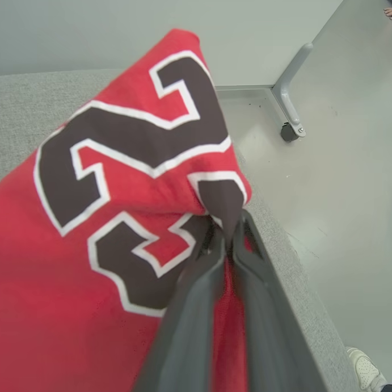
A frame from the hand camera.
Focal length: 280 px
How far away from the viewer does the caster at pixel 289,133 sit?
93.1 cm
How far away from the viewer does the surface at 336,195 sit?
91.1 cm
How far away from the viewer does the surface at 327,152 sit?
97.3 cm
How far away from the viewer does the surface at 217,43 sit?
68.7 cm
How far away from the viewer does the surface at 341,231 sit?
86.2 cm
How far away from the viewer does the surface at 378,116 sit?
115.5 cm
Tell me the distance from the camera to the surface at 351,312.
76.7 cm
